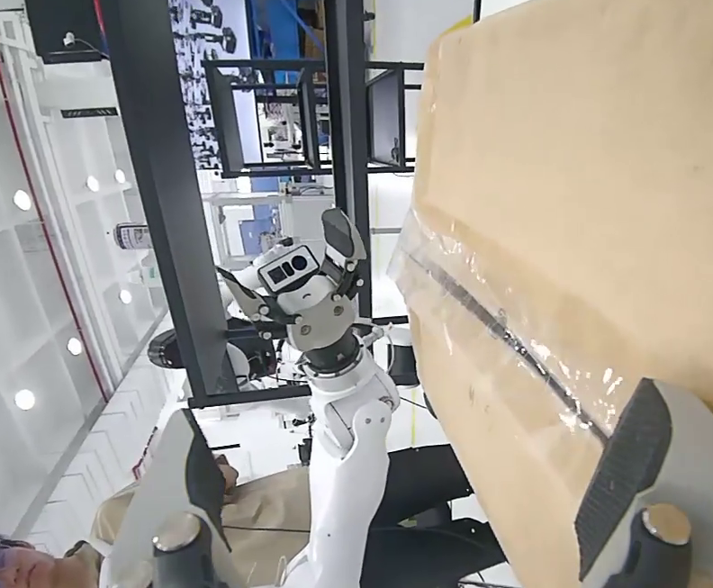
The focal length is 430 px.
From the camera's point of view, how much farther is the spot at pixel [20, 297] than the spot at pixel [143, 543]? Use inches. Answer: 186.2
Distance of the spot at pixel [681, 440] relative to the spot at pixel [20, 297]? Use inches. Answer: 228.6
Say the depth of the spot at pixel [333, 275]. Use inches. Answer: 17.4
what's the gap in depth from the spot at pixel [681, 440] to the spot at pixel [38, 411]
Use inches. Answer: 185.2
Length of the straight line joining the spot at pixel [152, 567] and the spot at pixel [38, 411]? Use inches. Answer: 227.2
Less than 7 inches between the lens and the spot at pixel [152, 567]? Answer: yep
